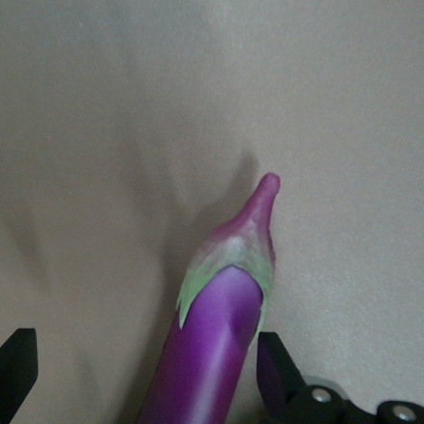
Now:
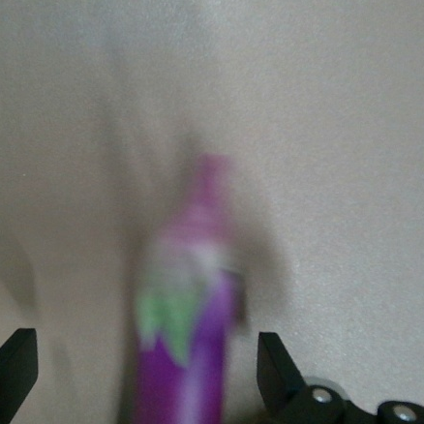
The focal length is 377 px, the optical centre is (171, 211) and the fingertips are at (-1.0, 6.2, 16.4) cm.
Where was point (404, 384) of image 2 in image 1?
[405, 384]
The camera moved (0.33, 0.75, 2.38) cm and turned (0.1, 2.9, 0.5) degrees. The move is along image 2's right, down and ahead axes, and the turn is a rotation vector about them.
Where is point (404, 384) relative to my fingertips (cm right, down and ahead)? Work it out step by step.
In image 1: (405, 384)
Lens distortion: small
Corrected for the turn = (405, 384) rotated by (-0.1, -2.9, -0.5) degrees = (381, 378)
Shift in x = 381 - 404 = -23 px
Pixels from centre = 381 - 171 = 210 px
Depth = (focal length * move right - pixels from centre * move ahead) / shift = (377 * 0.33 - 210 * 2.38) / (-23) = (124.41 - 499.8) / (-23) = -375.39 / (-23) = 16.3 cm
Right of the camera ≈ 10.2 cm
Down from the camera ≈ 7.6 cm
Offset = (right, down, depth) - fingertips = (10.2, 7.6, 16.3) - (-1.0, 6.2, 16.4) = (11.2, 1.4, -0.1) cm
Would closing now pinch that exact spot? no
